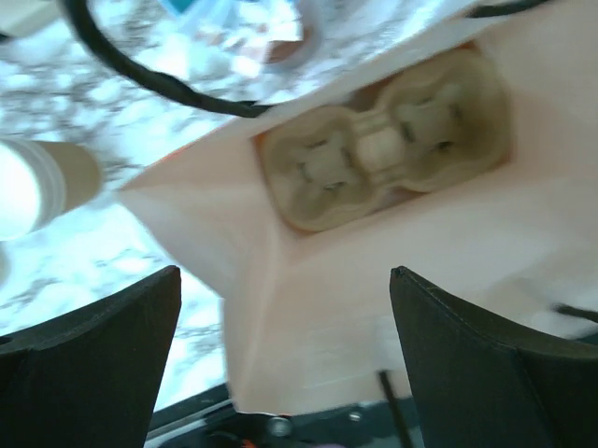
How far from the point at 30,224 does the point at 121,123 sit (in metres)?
0.145

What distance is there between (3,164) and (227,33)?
244mm

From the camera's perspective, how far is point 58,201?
1.073 ft

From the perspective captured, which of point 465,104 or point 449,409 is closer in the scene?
point 449,409

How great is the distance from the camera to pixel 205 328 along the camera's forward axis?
459 millimetres

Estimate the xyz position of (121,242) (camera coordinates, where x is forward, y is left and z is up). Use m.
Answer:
(0.438, 0.217, -0.017)

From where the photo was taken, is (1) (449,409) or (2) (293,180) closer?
(1) (449,409)

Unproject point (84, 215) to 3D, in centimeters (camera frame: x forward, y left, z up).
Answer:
(43.4, 25.9, 1.6)

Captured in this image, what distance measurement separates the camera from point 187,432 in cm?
50.4

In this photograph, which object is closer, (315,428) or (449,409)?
(449,409)

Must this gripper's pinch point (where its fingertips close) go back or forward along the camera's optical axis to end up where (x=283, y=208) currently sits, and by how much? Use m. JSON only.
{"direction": "forward", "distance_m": 0.235}

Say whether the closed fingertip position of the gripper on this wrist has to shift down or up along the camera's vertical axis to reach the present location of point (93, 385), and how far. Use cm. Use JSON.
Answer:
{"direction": "down", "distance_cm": 1.9}

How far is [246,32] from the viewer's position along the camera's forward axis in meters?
0.179

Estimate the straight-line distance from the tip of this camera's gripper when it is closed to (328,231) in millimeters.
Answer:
243

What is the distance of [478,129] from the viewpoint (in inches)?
13.56

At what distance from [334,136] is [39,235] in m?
0.380

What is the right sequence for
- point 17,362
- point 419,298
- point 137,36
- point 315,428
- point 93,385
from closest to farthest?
point 17,362 → point 93,385 → point 419,298 → point 137,36 → point 315,428

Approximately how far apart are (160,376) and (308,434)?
16.65 inches

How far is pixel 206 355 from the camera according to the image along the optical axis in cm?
47.0

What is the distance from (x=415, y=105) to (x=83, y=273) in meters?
0.434

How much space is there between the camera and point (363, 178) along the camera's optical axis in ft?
1.201

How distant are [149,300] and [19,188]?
10.84 inches

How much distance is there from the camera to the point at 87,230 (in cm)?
43.9

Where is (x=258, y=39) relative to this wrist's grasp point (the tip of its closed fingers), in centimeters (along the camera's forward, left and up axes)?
(2.8, 1.5, 11.1)

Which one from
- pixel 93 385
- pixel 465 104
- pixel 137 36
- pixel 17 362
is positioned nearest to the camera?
pixel 17 362

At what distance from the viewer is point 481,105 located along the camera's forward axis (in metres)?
0.338

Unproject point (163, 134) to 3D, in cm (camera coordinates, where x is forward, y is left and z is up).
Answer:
(39.7, 15.1, 10.2)
